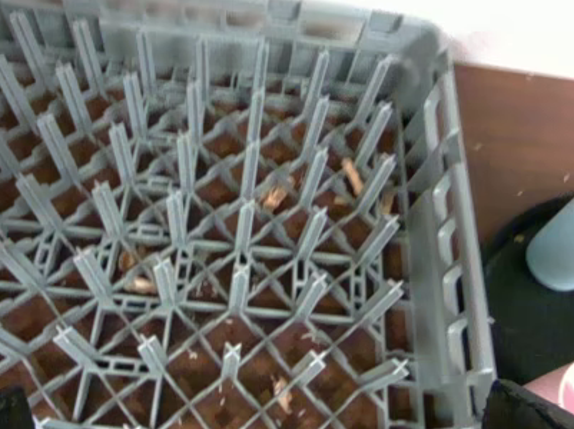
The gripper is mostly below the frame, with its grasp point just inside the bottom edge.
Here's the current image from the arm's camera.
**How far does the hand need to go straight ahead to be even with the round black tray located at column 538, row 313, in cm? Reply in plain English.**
27.5 centimetres.

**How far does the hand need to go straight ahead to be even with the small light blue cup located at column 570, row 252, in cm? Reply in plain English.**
26.6 centimetres.

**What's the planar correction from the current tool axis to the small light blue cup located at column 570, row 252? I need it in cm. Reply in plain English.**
It's 25.3 centimetres right and 10.0 centimetres down in the gripper's frame.

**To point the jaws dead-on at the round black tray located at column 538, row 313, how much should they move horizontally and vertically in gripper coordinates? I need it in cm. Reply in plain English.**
Aligning the claw with the round black tray located at column 538, row 313 in the gripper's own frame takes 25.0 centimetres right and 16.7 centimetres down.

